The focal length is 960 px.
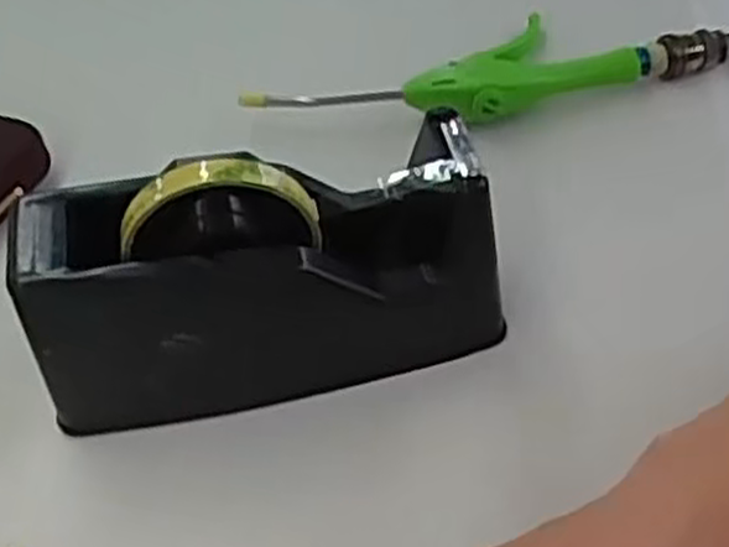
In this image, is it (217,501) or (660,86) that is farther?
(660,86)

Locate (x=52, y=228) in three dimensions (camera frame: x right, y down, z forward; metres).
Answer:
(-0.125, -0.018, 0.382)

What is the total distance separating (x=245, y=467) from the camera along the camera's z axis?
1.323 feet

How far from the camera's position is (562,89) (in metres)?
0.532

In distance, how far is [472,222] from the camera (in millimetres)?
389

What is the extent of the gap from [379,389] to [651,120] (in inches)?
9.24

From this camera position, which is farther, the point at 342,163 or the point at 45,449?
the point at 342,163

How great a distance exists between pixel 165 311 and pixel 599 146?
272 millimetres

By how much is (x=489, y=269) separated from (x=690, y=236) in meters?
0.166

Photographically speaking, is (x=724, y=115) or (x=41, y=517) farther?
(x=724, y=115)

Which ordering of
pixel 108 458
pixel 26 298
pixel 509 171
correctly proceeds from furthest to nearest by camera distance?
pixel 509 171, pixel 108 458, pixel 26 298

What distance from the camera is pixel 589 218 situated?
51.8 centimetres

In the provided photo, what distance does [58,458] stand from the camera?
416 mm

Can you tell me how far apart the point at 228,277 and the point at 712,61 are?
328 millimetres

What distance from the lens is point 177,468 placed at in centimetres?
40.5

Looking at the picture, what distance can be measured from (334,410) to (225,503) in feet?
0.211

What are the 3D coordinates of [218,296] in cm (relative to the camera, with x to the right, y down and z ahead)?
(-5.8, 0.9, 38.0)

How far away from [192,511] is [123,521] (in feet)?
0.095

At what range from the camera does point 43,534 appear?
0.388 m

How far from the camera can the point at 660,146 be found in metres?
0.538

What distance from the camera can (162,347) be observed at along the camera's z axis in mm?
388

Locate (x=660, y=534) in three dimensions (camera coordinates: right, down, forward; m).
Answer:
(0.083, 0.073, 0.271)

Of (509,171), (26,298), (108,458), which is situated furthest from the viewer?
(509,171)
